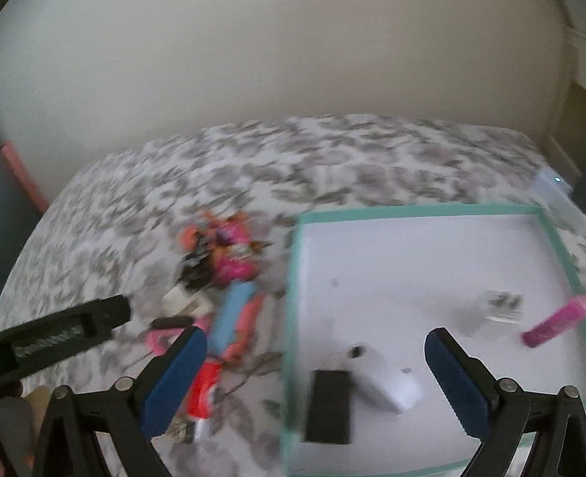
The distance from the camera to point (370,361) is 14.3 cm.
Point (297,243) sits 23.5 cm from the camera.
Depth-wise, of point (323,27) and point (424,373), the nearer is point (424,373).
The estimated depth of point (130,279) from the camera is 28.9 cm.
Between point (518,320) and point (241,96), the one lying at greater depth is point (241,96).
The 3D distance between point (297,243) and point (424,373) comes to 15.5 cm.
